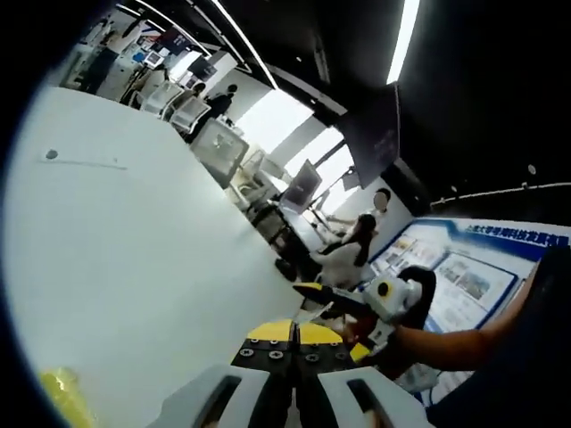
How far from the camera would you say point 229,290 is? about 14.5 inches
Is the camera more than 20 inches away from point 217,323? no
What is the depth value of the table at pixel 133,250? about 8.9 inches
Say the depth of point 198,268. about 13.3 inches
Report the depth value at point 343,206. about 164.1 inches
Depth reading at point 228,333? about 11.1 inches
Is point 318,111 in excess of 70 inches from the lens? yes
Between point 318,111 and the table at pixel 133,250, how far is it? about 202.8 inches
